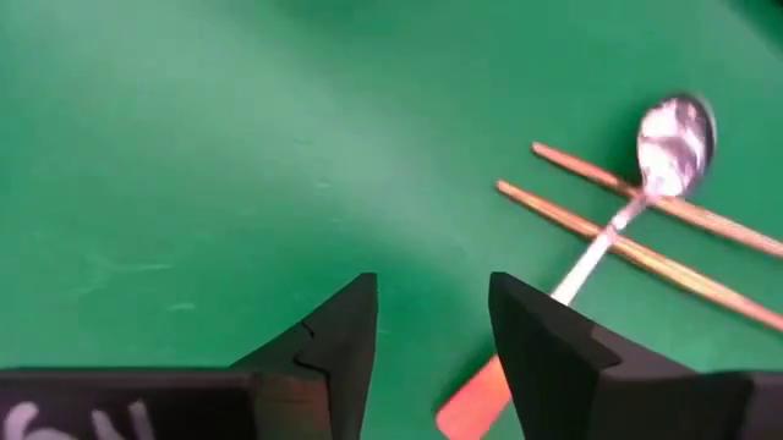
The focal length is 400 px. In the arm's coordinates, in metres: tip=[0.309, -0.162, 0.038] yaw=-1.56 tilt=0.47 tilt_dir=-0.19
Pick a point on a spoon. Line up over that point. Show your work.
Spoon: at (675, 138)
Where the gripper would land: (415, 281)
Offset right in the image ≈ 0.099 m
Offset up in the image ≈ 0.055 m
Image right, in the arm's axes = (cos(yaw), sin(yaw)) = (cos(-1.56), sin(-1.56)) = (0.011, -1.000)
Image up, in the arm's axes = (-sin(yaw), cos(yaw)) = (1.000, 0.011)
Move = offset right × image right + offset up × image up = 0.099 × (0.011, -1.000) + 0.055 × (1.000, 0.011) = (0.056, -0.098) m
Target = tip + move = (0.309, -0.162) + (0.056, -0.098) = (0.365, -0.260) m
Distance to move = √(0.056² + (-0.098)²) = 0.113 m
Lined up to begin with (within 0.02 m)? 0.113 ≥ 0.02, so no
